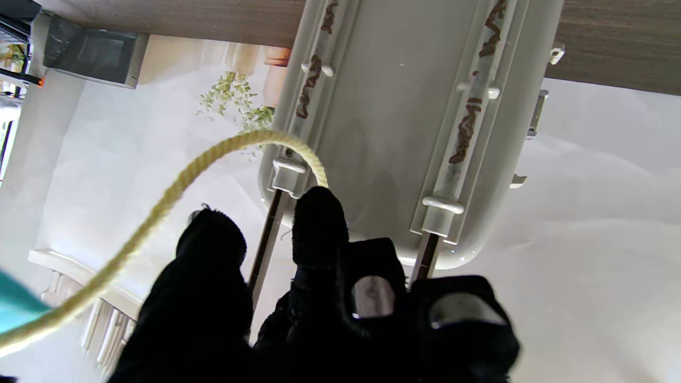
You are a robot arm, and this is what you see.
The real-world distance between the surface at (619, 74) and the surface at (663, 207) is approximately 16.9 cm.
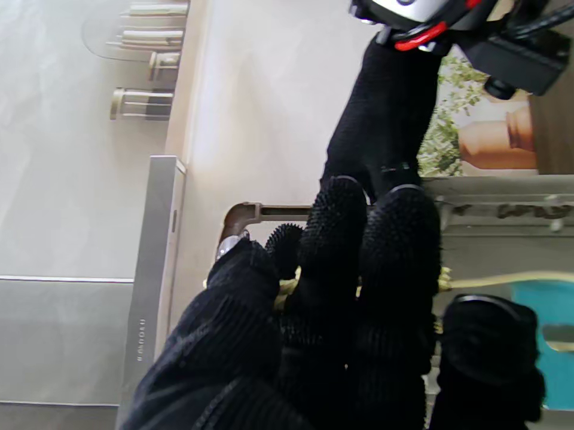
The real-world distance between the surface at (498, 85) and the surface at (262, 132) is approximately 39.6 cm.
